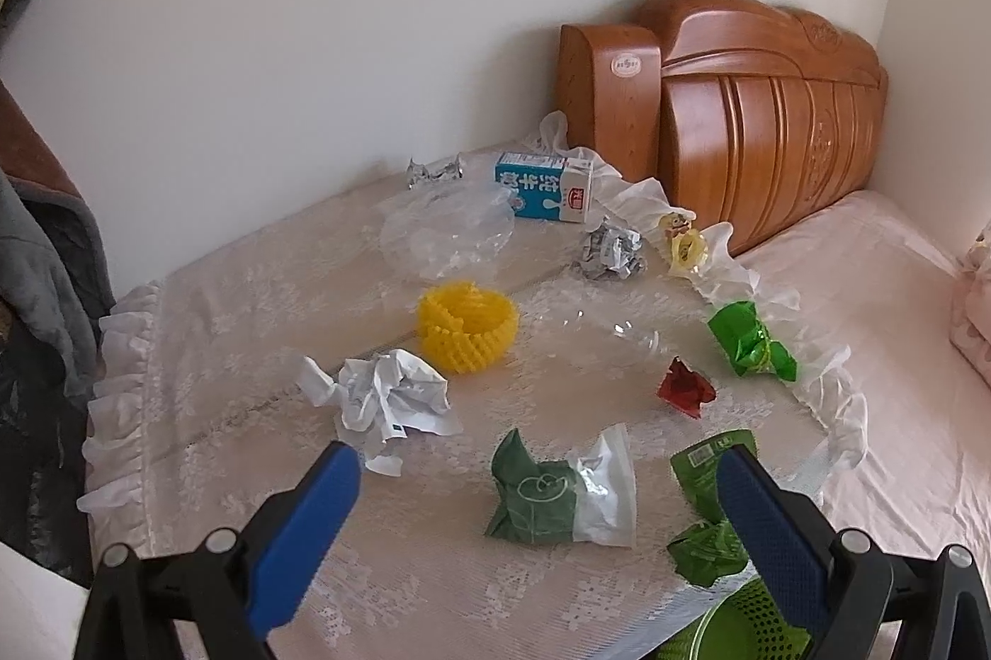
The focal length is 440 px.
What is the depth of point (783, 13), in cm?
62.6
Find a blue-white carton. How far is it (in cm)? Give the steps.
Pixel: (550, 185)
Edge pixels: (498, 182), (590, 191)
Apparent size = sqrt((590 - 498)**2 + (191 - 182)**2) = 92 px
Real size ~ 10.2 cm
Depth = focal length * real size / apparent size = 440 * 10.2 / 92 = 48.8 cm
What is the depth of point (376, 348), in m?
0.37
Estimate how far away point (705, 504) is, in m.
0.28
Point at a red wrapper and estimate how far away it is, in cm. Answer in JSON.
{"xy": [687, 390], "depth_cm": 32.7}
